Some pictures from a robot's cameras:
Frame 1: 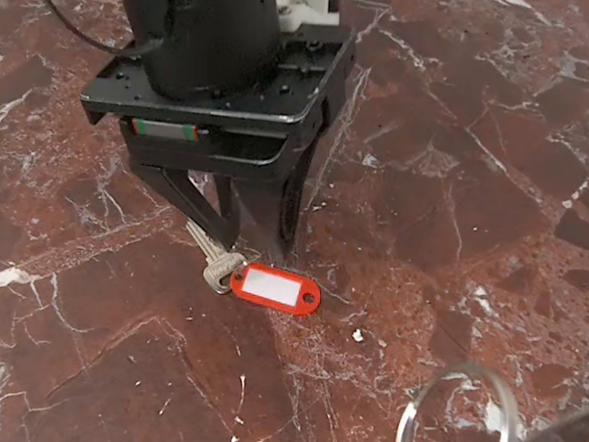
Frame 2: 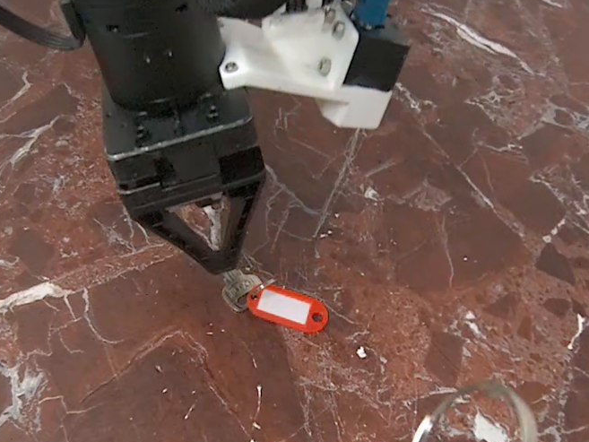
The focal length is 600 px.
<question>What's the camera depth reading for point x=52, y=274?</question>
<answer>36.3 centimetres</answer>
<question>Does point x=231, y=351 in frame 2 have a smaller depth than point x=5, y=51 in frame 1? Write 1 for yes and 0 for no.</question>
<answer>1</answer>
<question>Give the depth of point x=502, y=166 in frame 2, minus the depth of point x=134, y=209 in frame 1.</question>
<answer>10.1 centimetres</answer>
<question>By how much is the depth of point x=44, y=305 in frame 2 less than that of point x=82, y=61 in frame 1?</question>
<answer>10.2 centimetres</answer>
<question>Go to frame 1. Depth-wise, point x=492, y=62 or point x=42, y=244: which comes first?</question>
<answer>point x=42, y=244</answer>
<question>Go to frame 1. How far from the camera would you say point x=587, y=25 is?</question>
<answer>49.8 centimetres</answer>
